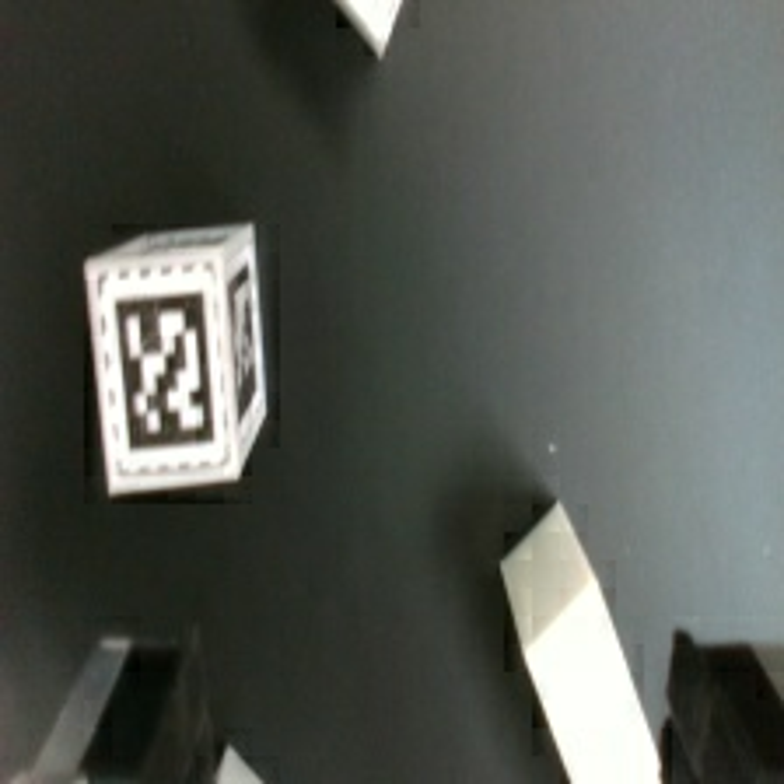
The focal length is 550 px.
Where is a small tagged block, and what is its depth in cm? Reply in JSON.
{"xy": [176, 323], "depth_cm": 12.6}
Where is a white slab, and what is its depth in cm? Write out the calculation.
Location: (572, 656)
Edges: (529, 670), (618, 640)
Apparent size = √((618 - 529)² + (670 - 640)²) = 94 px
Physical size ≈ 2.2 cm
Depth = focal length × physical size / apparent size = 550 × 2.2 / 94 = 12.9 cm
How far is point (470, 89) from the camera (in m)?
0.147
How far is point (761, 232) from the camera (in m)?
0.154
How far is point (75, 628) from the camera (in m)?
0.167
